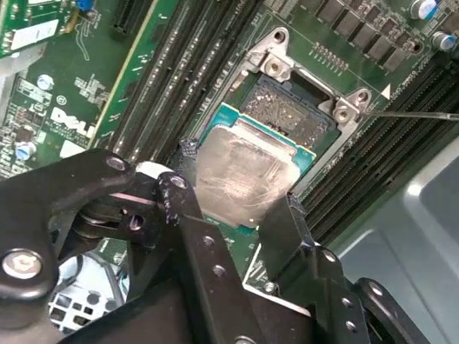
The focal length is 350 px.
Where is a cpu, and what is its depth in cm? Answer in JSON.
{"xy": [244, 173], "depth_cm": 14.3}
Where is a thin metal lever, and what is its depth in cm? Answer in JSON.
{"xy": [427, 114], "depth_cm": 18.8}
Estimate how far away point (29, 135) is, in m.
0.20
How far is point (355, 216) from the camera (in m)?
0.23
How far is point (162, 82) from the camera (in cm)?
17.9
